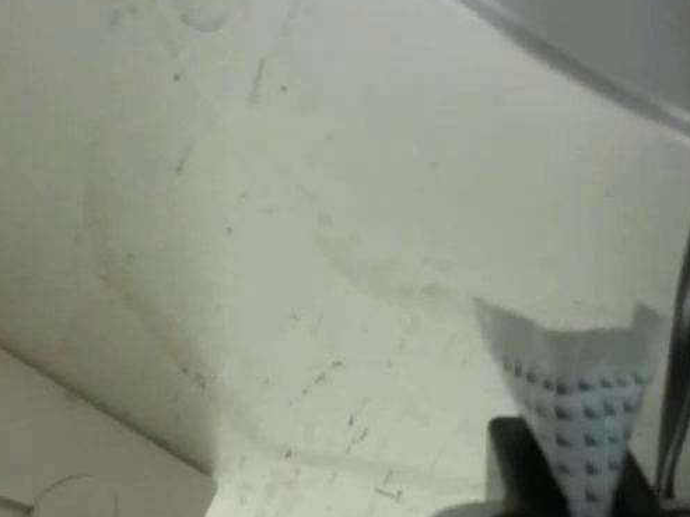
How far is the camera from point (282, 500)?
8.80 inches

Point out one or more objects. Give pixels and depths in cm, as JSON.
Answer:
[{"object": "paper", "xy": [588, 389], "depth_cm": 14.5}]

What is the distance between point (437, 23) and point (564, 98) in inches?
1.07

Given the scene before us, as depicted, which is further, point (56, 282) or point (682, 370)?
point (56, 282)

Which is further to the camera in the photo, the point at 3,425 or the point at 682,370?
the point at 3,425

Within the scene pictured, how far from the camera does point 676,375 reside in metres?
0.187

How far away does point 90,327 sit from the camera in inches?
8.62

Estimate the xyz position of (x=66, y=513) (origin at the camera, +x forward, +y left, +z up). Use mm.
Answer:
(197, 54, -50)

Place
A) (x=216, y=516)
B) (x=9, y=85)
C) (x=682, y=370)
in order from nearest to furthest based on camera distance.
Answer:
(x=682, y=370) < (x=9, y=85) < (x=216, y=516)

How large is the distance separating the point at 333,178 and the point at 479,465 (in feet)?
0.224

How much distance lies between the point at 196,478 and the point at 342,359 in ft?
0.141

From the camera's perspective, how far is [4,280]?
0.219m

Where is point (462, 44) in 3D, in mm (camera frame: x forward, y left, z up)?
(192, -22, 39)

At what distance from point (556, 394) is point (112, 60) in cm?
11.0

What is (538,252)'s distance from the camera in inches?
7.90

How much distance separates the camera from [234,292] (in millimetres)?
212

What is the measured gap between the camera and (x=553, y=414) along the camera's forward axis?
14.5cm

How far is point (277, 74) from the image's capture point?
7.79 inches
